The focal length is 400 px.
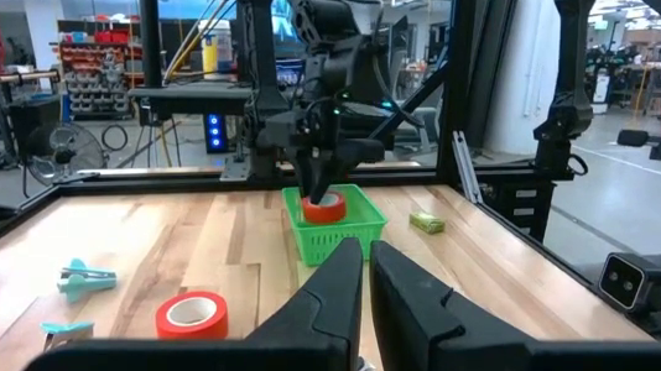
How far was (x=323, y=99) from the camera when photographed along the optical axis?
0.478 metres

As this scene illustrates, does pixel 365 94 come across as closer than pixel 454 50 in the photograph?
Yes

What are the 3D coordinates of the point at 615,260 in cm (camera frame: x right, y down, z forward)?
(29.9, 7.8, 41.7)

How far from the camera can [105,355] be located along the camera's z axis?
3.5 cm

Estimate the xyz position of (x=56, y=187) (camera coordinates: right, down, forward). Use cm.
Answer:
(-48.7, 0.3, 70.5)

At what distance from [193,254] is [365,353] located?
0.882 feet

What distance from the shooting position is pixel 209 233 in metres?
0.575

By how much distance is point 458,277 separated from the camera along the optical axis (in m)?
0.473

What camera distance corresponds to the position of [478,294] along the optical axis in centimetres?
43.2

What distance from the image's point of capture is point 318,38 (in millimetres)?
472

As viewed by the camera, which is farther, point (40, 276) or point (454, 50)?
point (454, 50)

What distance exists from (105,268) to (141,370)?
501mm

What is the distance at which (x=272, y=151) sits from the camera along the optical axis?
77.6cm

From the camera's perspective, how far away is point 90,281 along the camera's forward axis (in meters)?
0.430

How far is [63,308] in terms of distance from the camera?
390 millimetres

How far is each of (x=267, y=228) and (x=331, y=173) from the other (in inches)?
5.68

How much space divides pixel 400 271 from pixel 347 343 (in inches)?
1.14

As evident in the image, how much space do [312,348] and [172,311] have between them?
37.0 cm

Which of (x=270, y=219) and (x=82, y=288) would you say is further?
(x=270, y=219)

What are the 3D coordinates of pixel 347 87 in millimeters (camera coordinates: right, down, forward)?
(19, -113, 460)

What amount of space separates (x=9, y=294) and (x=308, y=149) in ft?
1.185
